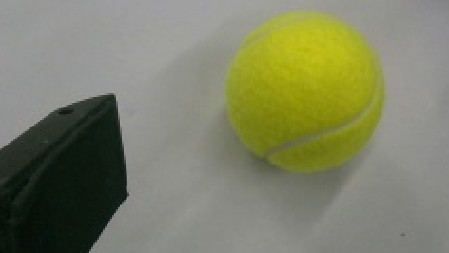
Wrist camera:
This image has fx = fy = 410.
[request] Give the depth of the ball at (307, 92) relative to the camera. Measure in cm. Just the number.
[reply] 14.5
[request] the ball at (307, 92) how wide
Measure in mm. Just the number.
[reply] 62
